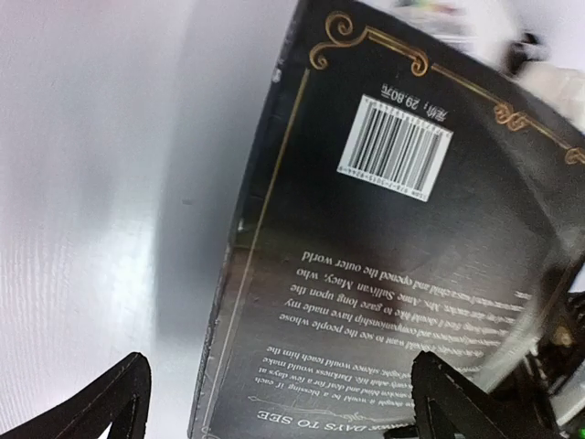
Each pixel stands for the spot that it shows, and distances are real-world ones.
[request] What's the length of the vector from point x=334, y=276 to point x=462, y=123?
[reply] 6.2 centimeters
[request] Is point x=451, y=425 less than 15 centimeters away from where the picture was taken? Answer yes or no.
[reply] Yes
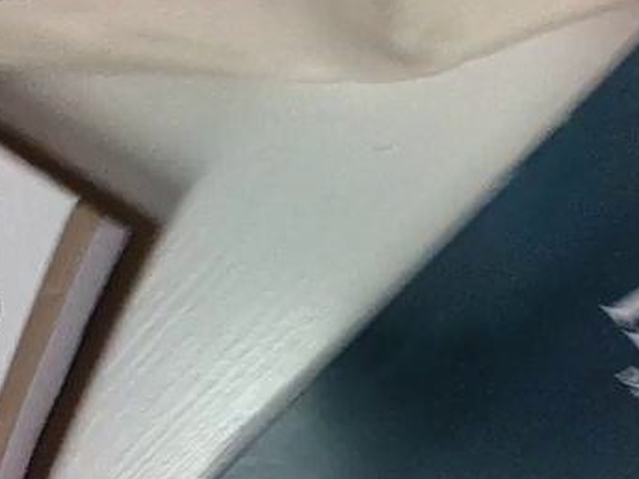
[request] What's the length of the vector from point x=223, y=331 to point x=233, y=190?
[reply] 4.7 centimeters
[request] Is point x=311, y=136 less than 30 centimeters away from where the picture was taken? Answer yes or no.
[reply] Yes
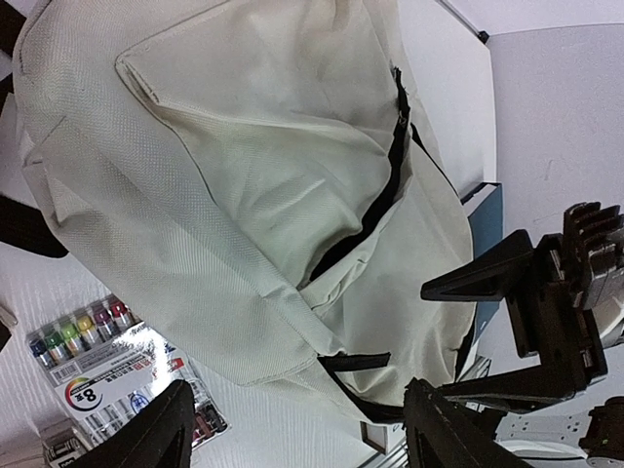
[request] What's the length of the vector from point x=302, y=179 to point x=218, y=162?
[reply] 4.4 centimeters
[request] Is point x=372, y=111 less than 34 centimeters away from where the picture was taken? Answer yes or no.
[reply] Yes
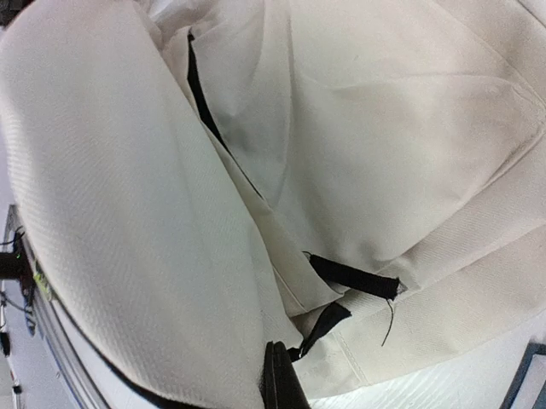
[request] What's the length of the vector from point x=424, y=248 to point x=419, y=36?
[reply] 12.8 centimeters
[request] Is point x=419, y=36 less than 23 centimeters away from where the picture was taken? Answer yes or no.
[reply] Yes
